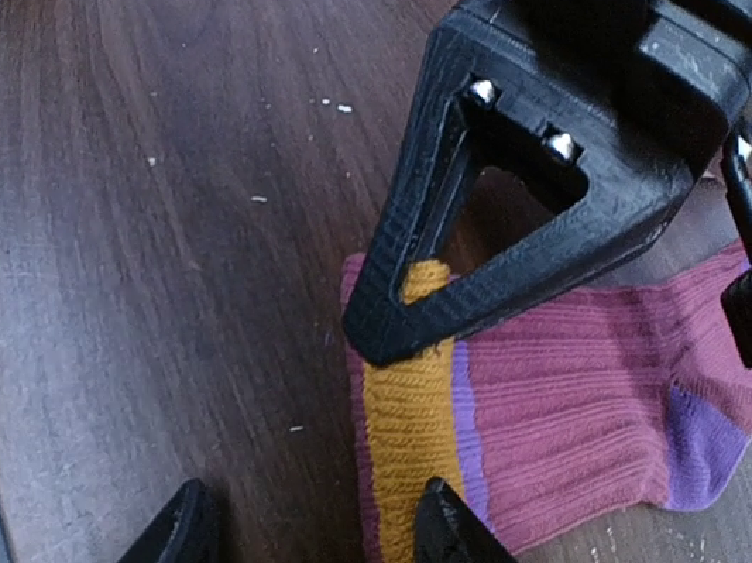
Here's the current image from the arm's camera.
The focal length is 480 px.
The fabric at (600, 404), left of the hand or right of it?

right

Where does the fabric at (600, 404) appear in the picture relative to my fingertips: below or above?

above

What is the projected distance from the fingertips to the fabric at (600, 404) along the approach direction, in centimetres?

3.4

